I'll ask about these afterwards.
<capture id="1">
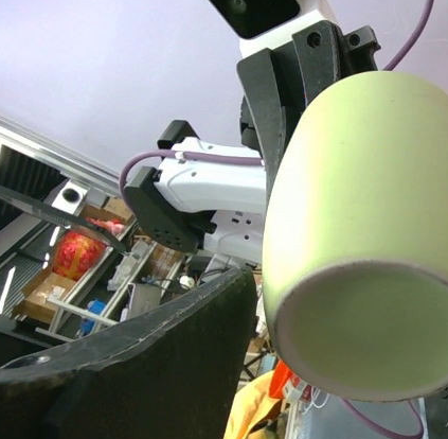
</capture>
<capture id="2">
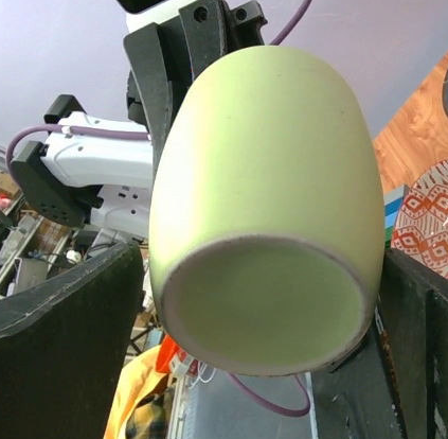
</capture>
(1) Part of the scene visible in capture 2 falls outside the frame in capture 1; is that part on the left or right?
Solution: right
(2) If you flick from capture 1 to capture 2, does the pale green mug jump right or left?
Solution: left
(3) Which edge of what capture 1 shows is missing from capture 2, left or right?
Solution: left
